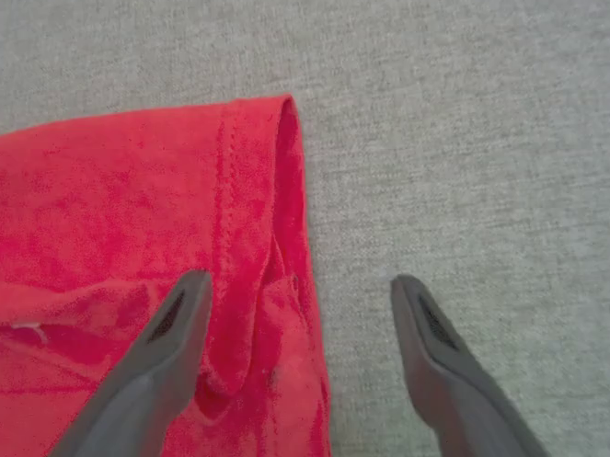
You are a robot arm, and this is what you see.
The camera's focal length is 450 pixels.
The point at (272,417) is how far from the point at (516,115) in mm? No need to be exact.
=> Around 102 mm, point to point.
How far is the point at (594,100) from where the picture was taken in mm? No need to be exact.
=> Looks like 123 mm.
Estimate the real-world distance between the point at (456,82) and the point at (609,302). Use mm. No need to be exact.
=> Straight line: 70 mm.
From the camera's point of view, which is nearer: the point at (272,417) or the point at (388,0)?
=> Should be the point at (272,417).
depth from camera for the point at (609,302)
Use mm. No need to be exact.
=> The depth is 109 mm.
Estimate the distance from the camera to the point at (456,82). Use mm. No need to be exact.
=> Somewhere near 132 mm.
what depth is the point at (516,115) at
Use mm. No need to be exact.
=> It's about 126 mm away.
